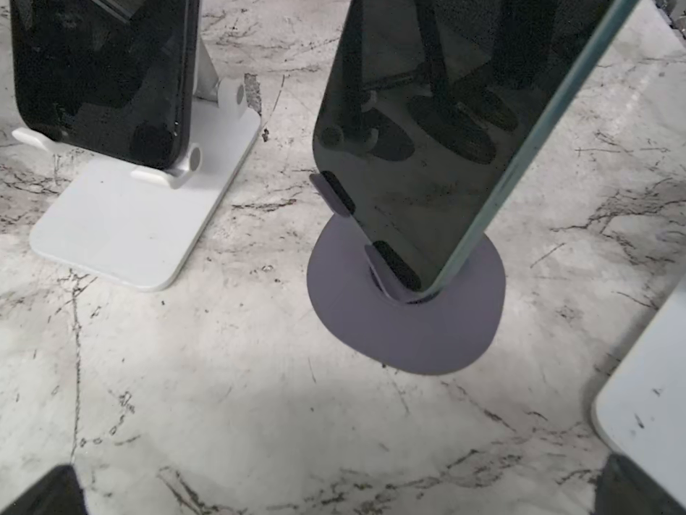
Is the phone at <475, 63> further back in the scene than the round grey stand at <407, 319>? nope
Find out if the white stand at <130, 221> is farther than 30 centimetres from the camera nope
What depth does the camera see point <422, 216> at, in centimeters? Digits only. 13.9
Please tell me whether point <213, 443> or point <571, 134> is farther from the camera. point <571, 134>
